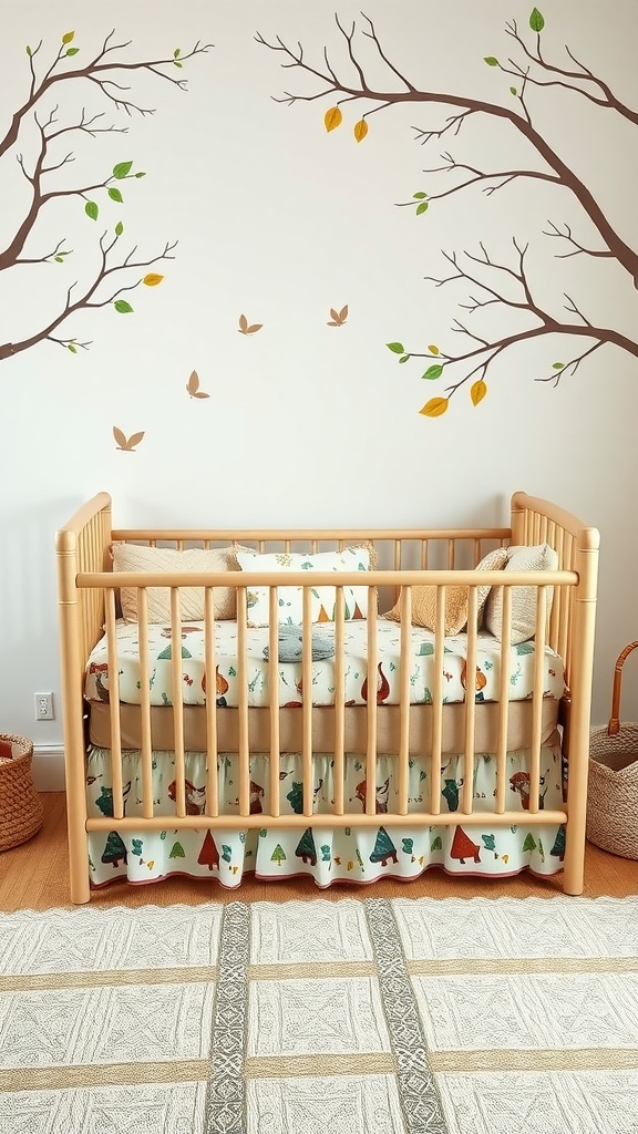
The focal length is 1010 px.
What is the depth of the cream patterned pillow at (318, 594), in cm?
288.3
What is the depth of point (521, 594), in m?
2.54
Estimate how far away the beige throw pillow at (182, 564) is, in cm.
285.4
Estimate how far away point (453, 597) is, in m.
2.68
